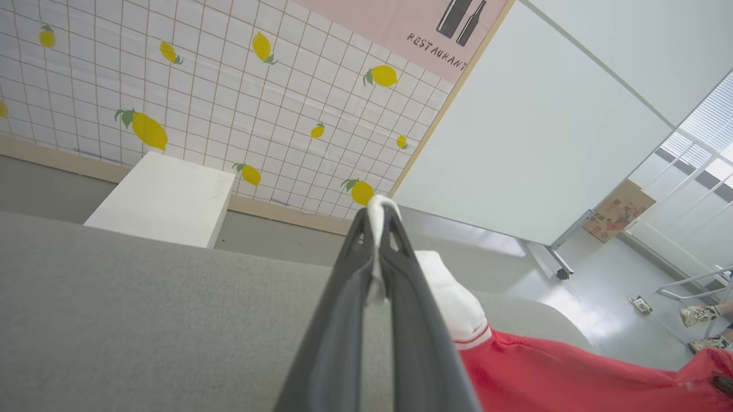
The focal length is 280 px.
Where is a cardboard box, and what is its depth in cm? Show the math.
Pixel: (627, 203)
Edge pixels: (594, 235), (641, 190)
Size in pixels = √((641 − 594)² + (235 − 190)²) = 65 px
True size ≈ 48.7 cm
Distance from the camera = focal length × true size ÷ size in pixels = 280 × 48.7 ÷ 65 = 209.8 cm
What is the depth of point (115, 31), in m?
0.552
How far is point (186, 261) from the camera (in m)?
0.327
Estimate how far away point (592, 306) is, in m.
1.442
